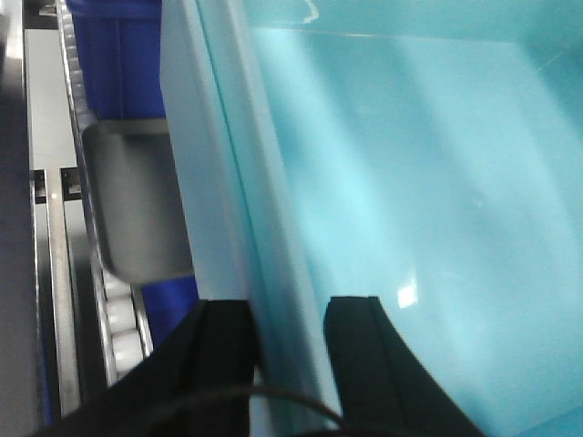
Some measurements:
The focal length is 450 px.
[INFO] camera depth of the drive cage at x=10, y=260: Not found
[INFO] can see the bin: 1
